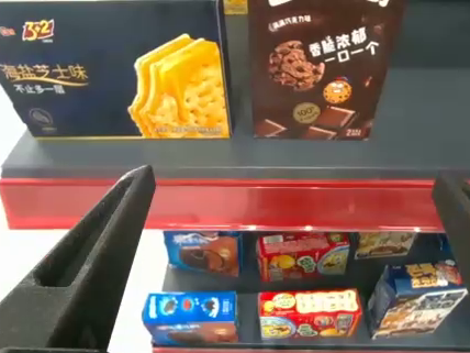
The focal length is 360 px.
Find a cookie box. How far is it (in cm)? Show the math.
Location: (188, 318)
Endpoints: (143, 319), (236, 317)
Apparent size = sqrt((236 - 143)**2 + (319 - 317)**2) = 93 px
Actual size ~ 13.9 cm
Depth = focal length * actual size / apparent size = 360 * 13.9 / 93 = 53.8 cm
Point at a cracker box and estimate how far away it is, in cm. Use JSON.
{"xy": [107, 66], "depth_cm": 25.2}
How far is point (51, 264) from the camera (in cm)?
8.2
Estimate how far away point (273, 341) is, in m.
0.579
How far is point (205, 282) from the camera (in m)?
0.657
